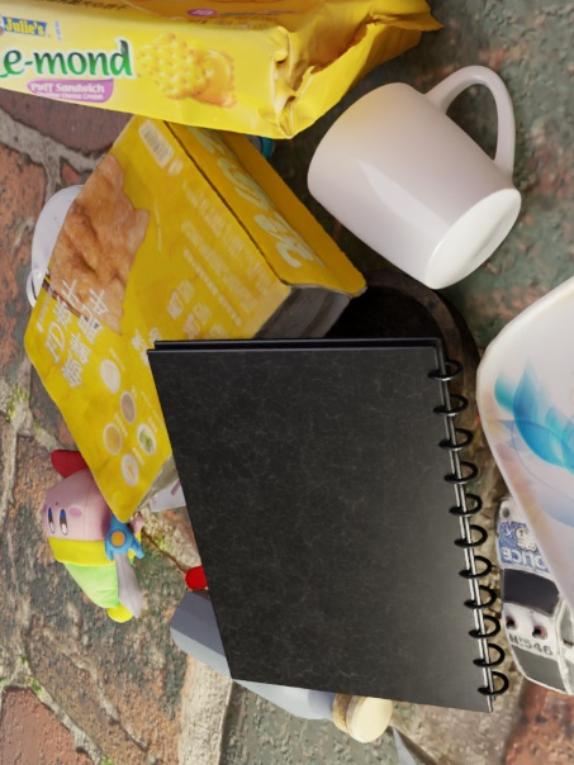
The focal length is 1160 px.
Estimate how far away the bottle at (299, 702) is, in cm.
76.2
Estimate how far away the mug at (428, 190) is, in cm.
62.7
